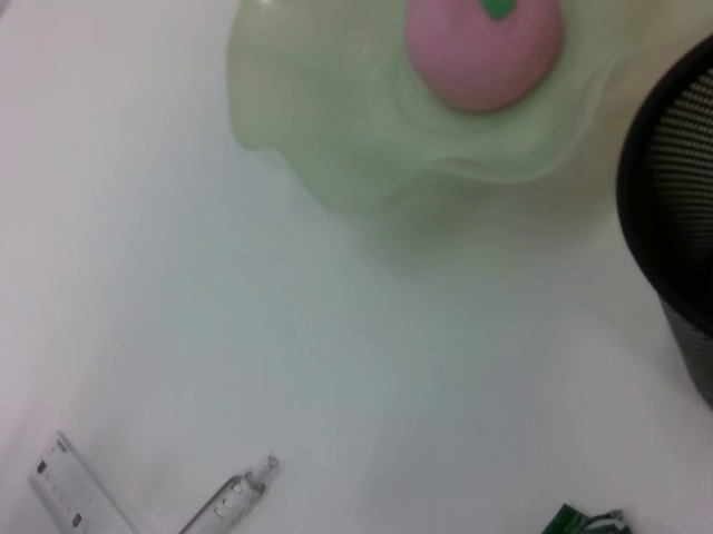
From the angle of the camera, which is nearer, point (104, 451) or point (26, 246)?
point (104, 451)

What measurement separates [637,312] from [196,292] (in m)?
0.213

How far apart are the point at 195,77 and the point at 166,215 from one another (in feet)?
0.324

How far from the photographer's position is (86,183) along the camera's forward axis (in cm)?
43.8

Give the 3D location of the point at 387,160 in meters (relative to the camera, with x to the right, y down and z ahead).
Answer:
(0.011, -0.050, 0.313)

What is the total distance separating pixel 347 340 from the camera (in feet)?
0.947

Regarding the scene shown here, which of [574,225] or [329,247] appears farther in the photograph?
[329,247]

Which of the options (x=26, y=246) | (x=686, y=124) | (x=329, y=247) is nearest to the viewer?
(x=686, y=124)

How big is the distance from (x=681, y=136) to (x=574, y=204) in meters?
0.105

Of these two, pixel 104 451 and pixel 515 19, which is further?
pixel 104 451

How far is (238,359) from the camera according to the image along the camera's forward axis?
12.37 inches

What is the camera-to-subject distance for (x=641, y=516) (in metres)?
0.208

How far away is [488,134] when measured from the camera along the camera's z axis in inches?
11.47

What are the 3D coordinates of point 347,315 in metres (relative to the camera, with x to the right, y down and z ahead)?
(-0.007, 0.021, 0.294)

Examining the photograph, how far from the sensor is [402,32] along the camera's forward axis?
330 mm

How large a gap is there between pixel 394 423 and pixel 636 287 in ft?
0.334

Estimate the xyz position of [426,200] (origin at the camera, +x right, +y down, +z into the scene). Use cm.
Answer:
(2.8, -3.0, 29.7)

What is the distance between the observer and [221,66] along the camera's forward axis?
0.415 metres

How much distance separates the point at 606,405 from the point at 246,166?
0.226m

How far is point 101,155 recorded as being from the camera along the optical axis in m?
0.442

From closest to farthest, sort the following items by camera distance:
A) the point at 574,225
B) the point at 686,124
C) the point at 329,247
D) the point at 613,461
the point at 686,124 < the point at 613,461 < the point at 574,225 < the point at 329,247

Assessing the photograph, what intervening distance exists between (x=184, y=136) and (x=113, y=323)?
11.9 cm

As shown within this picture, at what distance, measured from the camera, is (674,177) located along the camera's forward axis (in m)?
0.166
